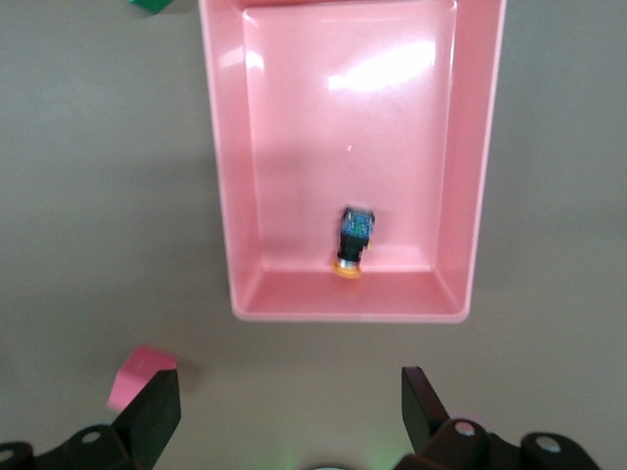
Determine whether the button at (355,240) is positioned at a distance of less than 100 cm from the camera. yes
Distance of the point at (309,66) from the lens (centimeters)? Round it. Around 40 cm.
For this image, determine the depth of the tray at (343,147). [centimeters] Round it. 43 cm or so.
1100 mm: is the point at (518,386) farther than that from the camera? no
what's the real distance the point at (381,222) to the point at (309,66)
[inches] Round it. 8 in
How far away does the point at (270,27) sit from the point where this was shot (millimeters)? Around 394 mm.
